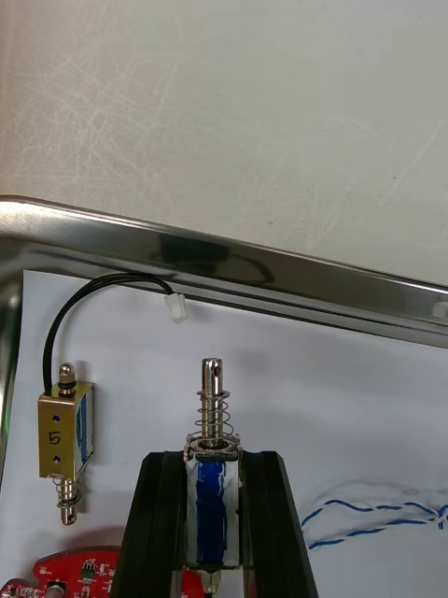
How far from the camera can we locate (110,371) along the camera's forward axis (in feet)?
0.449

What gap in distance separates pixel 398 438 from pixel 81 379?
130mm

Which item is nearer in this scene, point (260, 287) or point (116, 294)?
point (260, 287)

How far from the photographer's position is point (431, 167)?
0.136 meters

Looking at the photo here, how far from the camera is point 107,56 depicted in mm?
121

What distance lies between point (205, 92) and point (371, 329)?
0.346 ft

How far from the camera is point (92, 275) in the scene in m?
0.129

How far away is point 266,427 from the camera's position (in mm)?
145

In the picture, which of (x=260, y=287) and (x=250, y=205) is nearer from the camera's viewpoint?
(x=260, y=287)

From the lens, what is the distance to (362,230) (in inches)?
5.40

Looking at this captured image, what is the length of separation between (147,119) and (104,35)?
30 mm

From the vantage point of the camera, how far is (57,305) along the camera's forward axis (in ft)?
0.431

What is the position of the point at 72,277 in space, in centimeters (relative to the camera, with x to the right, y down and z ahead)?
(-5.1, -0.5, 13.0)

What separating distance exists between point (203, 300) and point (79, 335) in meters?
0.047

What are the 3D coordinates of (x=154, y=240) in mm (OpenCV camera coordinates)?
(-17, -14, 103)

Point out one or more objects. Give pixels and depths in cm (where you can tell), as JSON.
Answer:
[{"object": "black cable", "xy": [85, 292]}, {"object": "metal tray", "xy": [232, 255], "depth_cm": 10.5}]

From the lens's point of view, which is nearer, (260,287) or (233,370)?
(260,287)

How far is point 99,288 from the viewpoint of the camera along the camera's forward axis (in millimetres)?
129
